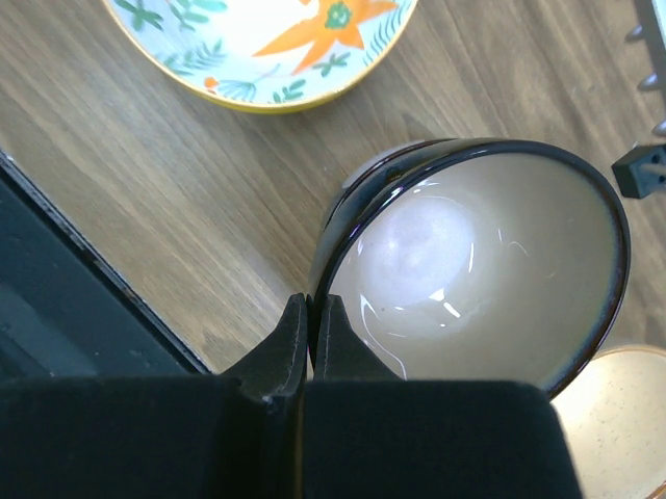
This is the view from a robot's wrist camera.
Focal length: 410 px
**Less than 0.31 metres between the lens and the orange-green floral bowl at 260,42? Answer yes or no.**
Yes

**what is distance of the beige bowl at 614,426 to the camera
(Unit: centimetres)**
26.4 centimetres

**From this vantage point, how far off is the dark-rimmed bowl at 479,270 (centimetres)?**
18.3 centimetres

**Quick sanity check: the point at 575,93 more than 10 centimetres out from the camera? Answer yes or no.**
Yes

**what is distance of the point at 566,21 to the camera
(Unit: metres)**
0.219 metres

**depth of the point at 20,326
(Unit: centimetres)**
23.2 centimetres

